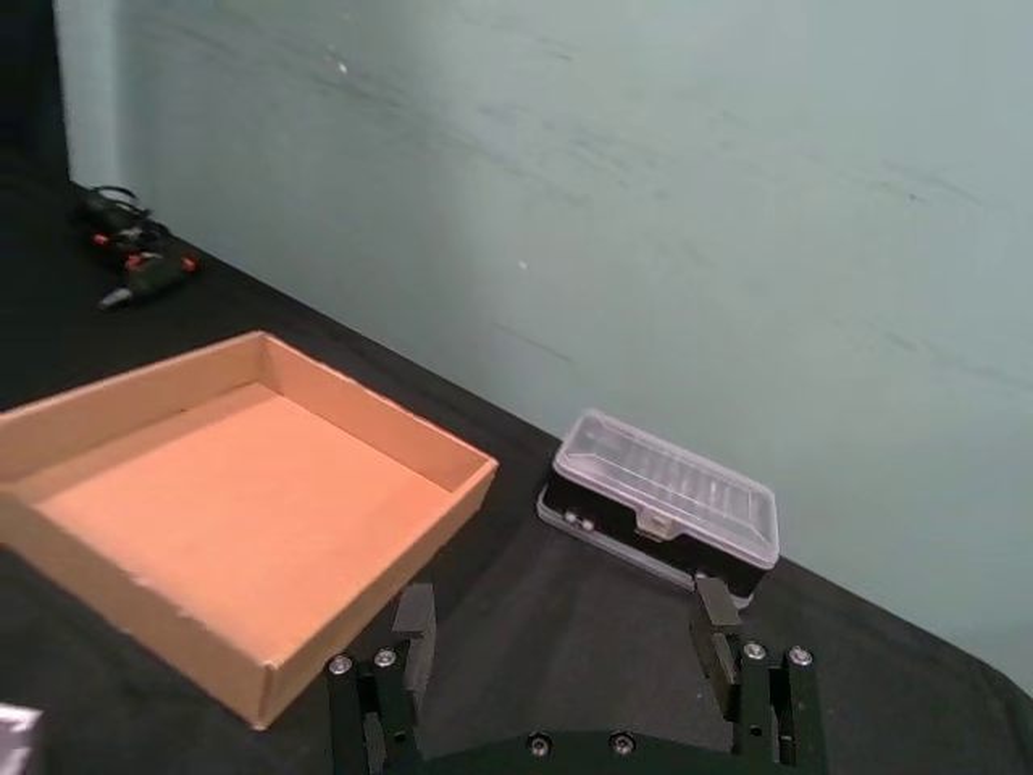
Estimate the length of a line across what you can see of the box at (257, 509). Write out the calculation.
Actual span ≈ 20.6 cm
Opposite edges: (85, 386), (387, 602)
Span in pixels = √((387 - 85)² + (602 - 386)²) = 371 px
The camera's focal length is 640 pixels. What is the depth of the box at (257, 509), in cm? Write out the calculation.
Distance from the camera = focal length · actual span / span in pixels = 640 · 20.6 / 371 = 35.5 cm
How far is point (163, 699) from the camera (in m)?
0.26
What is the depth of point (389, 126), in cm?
81.9
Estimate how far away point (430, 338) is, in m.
0.90
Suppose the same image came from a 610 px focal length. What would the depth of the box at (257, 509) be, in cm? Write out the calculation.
Distance from the camera = focal length · actual span / span in pixels = 610 · 20.6 / 371 = 33.9 cm
